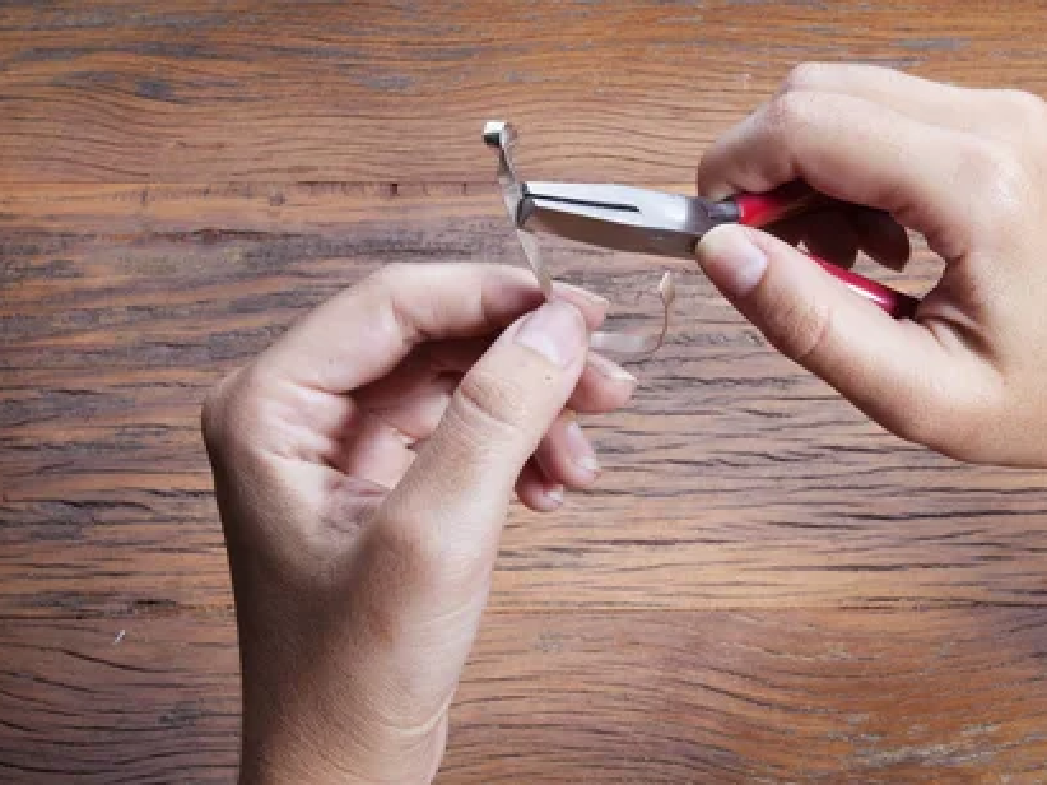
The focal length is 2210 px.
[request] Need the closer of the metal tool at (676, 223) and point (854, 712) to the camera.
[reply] metal tool at (676, 223)
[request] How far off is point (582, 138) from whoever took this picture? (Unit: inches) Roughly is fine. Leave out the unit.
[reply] 32
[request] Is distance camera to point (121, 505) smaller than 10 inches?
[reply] No
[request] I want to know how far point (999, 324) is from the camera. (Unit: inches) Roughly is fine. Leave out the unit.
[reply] 25
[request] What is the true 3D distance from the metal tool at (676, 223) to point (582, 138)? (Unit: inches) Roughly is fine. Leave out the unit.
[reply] 7
